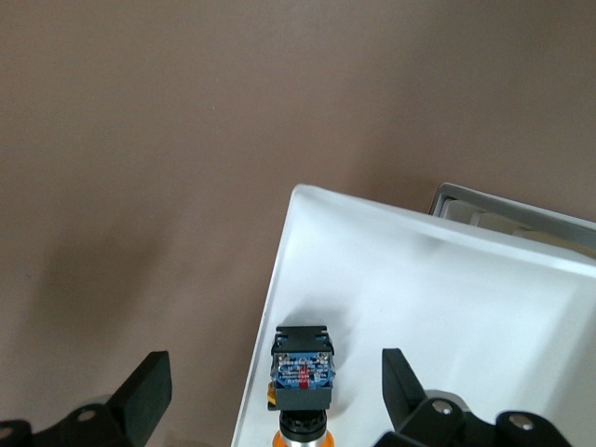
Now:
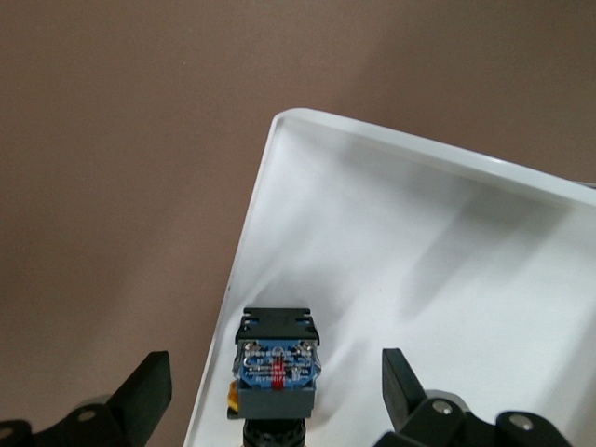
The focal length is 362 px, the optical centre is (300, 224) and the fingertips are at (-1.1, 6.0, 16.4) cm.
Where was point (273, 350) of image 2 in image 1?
[300, 360]
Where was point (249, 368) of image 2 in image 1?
[282, 373]
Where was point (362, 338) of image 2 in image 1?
[369, 346]
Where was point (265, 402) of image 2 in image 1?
[295, 398]
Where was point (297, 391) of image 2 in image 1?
[318, 389]
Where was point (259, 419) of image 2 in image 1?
[291, 410]
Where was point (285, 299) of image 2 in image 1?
[307, 319]
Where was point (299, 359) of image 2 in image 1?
[319, 366]
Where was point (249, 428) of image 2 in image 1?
[284, 417]
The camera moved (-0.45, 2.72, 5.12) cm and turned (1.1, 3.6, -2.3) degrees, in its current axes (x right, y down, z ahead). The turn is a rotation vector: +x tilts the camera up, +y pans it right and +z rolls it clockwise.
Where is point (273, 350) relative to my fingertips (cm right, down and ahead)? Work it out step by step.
Same point in image 1: (300, 360)
Lens distortion: small, but there's too little parallax to triangulate reliably
Depth by eye ≈ 19.2 cm
Right of the camera = (x − centre x) × depth / focal length = (273 − 300) × 19.2 / 362 = -1.4 cm
Down from the camera = (y − centre y) × depth / focal length = (350 − 224) × 19.2 / 362 = 6.7 cm
From the fingertips = (right, down, depth) − fingertips = (-1.4, 6.7, 19.2) − (-1.1, 6.0, 16.4) = (-0.3, 0.7, 2.8) cm
Between the fingers? no
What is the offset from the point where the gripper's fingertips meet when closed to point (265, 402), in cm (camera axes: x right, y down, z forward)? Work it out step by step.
Same point in image 1: (295, 398)
Lens distortion: small
Without the rotation = (295, 398) rotated by (-1.1, -3.6, 2.3) degrees = (265, 406)
Disparity in y = 406 − 402 = 4 px, too small to triangulate
Depth by eye ≈ 18.4 cm
Right of the camera = (x − centre x) × depth / focal length = (265 − 300) × 18.4 / 362 = -1.8 cm
Down from the camera = (y − centre y) × depth / focal length = (402 − 224) × 18.4 / 362 = 9.0 cm
From the fingertips = (right, down, depth) − fingertips = (-1.8, 9.0, 18.4) − (-1.1, 6.0, 16.4) = (-0.7, 3.0, 2.0) cm
Between the fingers? no
